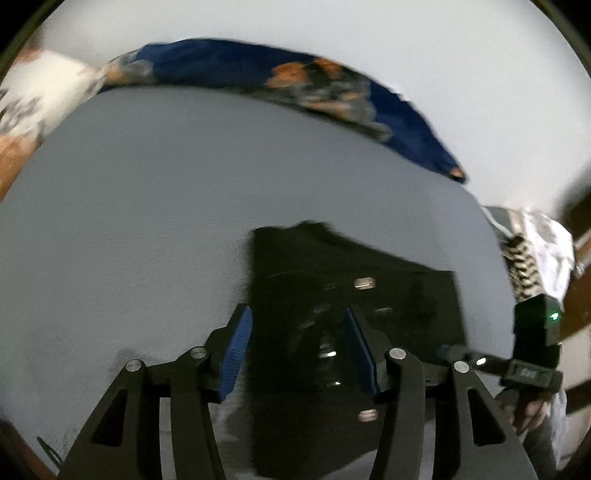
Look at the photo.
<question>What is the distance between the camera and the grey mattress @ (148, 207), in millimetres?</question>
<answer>208 millimetres</answer>
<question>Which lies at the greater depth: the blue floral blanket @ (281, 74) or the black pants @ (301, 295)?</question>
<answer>The blue floral blanket</answer>
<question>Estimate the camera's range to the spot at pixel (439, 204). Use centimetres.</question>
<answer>43.4 centimetres</answer>
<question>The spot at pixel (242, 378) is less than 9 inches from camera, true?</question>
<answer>Yes</answer>
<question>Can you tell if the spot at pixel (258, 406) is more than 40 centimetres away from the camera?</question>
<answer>No</answer>
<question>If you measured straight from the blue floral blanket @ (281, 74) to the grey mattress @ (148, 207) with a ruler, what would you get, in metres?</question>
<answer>0.344 metres</answer>
